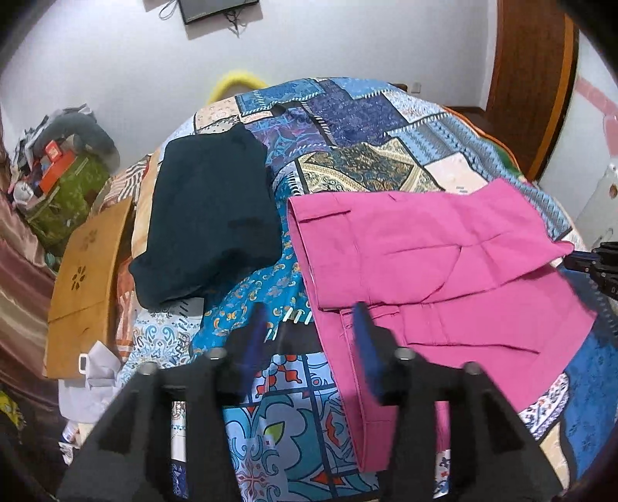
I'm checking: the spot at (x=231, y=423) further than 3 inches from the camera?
yep
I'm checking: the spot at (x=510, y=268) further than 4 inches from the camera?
yep
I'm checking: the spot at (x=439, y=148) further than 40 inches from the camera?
nope
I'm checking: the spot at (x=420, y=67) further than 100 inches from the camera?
nope
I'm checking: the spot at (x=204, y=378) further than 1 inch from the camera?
yep
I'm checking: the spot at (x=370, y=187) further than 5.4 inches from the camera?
yep
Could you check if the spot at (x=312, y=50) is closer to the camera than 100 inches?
yep
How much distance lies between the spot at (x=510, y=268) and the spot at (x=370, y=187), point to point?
9.0 inches
